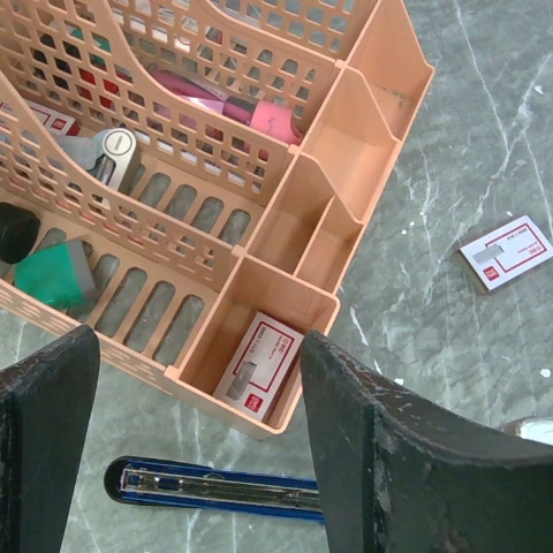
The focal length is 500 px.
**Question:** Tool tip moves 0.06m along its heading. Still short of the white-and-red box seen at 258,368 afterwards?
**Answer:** yes

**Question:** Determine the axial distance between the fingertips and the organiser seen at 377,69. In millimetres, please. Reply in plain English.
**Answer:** The fingertips would draw even with the organiser seen at 377,69 after a forward move of 322mm.

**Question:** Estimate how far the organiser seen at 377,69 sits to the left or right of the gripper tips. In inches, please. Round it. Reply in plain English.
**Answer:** The left-right offset of the organiser seen at 377,69 with respect to the end effector is 5in right.

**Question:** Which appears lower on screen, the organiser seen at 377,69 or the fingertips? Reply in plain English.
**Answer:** The fingertips are lower in the picture.

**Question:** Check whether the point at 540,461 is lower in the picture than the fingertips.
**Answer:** Yes.

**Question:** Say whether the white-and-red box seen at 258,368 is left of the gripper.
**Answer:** no

